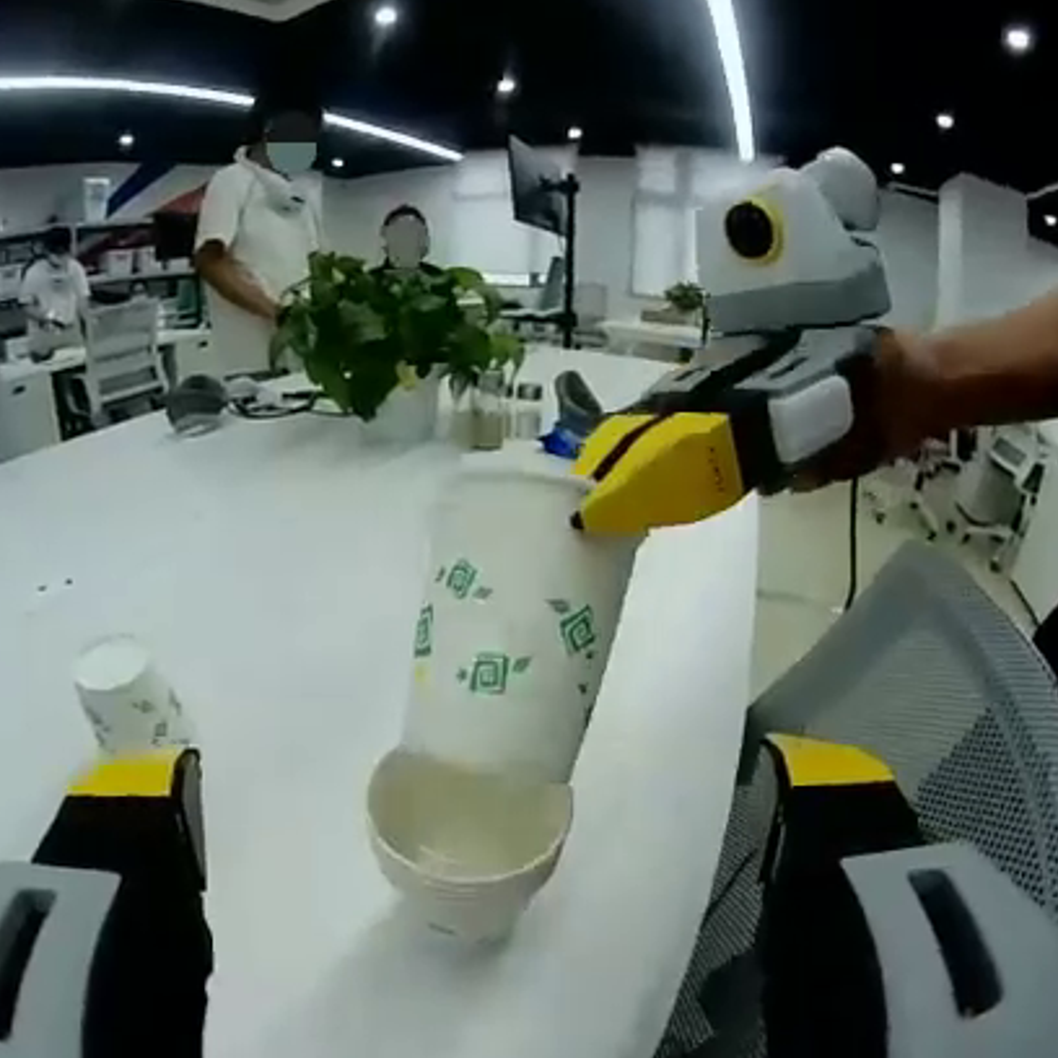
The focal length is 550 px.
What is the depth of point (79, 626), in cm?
39.2
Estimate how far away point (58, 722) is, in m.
0.29
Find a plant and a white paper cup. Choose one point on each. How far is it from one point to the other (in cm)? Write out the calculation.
Plant: at (372, 328), depth ≈ 74.3 cm
White paper cup: at (522, 605), depth ≈ 14.5 cm
Offset across the image ≈ 30.8 cm
Depth offset = 74.3 − 14.5 = 59.8 cm
Total distance = √(offset across the image² + depth offset²) = √(30.8² + 59.8²) = 67.3 cm
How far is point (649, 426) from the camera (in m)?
0.17
